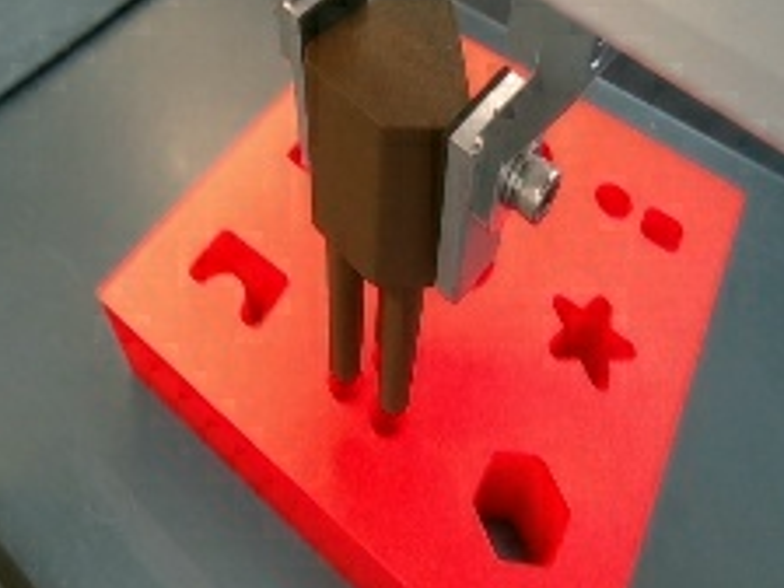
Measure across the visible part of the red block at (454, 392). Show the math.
Actual span ≈ 24.0 cm
Edges: (309, 542), (682, 158)
Span in the image = √((682 − 309)² + (542 − 158)²) = 535 px
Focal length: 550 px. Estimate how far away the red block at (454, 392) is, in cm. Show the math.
Distance = focal length × actual span ÷ span in the image = 550 × 24.0 ÷ 535 = 24.7 cm
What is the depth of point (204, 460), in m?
0.258
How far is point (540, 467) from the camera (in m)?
0.211
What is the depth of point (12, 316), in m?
0.291
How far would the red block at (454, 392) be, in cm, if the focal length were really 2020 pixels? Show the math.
Distance = focal length × actual span ÷ span in the image = 2020 × 24.0 ÷ 535 = 90.6 cm
